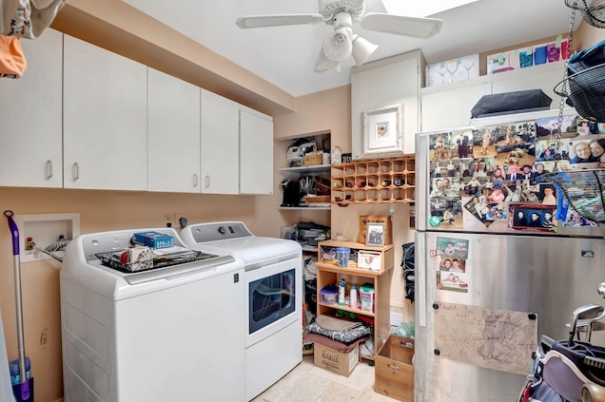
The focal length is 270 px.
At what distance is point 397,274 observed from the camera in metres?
2.52

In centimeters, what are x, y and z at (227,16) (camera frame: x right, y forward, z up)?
(-48, 174, 119)

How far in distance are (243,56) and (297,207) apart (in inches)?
64.5

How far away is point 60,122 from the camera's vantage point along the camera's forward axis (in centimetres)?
139

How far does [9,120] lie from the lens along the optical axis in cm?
124

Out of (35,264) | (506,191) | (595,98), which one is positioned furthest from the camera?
(35,264)

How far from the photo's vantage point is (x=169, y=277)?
140cm

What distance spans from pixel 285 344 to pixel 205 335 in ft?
2.74

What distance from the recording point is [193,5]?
1627mm

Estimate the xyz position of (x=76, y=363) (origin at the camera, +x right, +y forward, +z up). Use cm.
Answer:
(-125, 149, -90)

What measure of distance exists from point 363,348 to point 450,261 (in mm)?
1377

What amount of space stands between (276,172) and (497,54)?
93.1 inches

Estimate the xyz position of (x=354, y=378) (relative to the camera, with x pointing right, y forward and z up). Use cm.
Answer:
(42, 217, -143)

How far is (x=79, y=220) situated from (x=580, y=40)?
140 inches

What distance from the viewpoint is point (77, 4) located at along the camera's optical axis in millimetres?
1417

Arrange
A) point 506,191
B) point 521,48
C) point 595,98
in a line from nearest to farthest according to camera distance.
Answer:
point 595,98 < point 506,191 < point 521,48

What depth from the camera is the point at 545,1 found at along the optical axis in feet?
5.26

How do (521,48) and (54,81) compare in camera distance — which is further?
(521,48)

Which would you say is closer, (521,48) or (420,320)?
(420,320)

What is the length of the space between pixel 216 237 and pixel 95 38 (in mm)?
1569

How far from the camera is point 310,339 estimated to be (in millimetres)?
2369

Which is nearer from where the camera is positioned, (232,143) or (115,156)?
(115,156)

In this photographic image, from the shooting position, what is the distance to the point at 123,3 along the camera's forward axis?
1596 millimetres
